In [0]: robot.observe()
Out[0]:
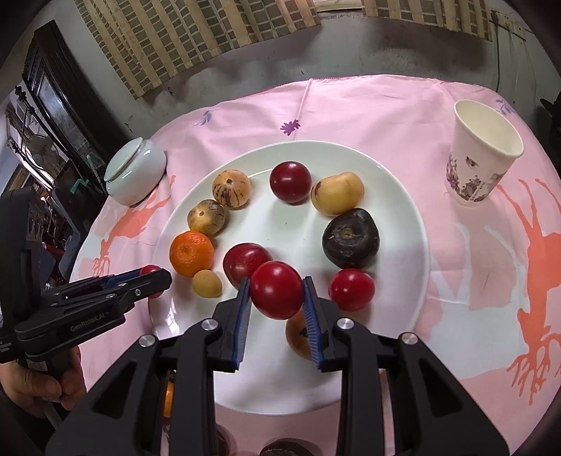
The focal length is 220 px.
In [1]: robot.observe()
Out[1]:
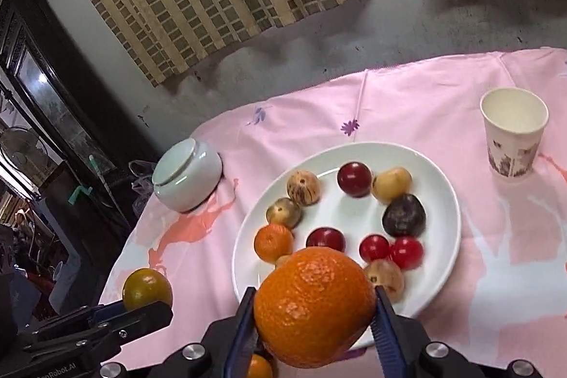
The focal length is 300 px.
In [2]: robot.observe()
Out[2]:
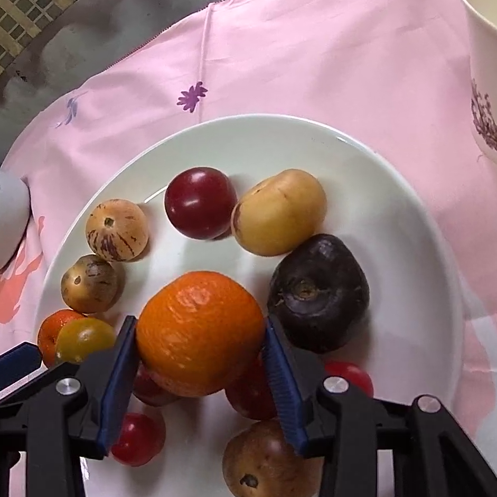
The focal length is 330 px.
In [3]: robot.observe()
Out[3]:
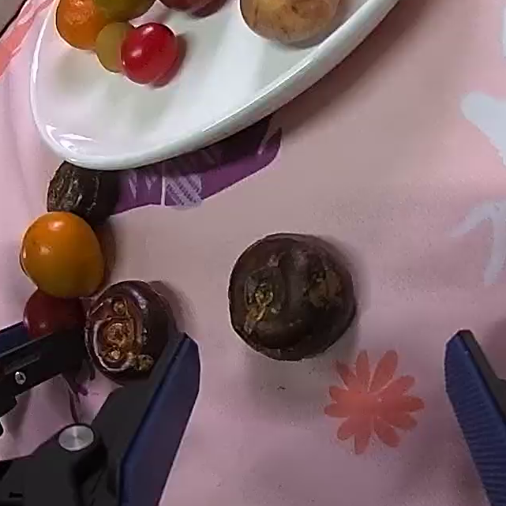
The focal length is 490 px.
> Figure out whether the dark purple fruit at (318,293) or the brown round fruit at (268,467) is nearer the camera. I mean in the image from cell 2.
the brown round fruit
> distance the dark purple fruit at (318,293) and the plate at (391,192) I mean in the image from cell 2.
2.1 in
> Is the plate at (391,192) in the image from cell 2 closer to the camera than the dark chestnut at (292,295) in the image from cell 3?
yes
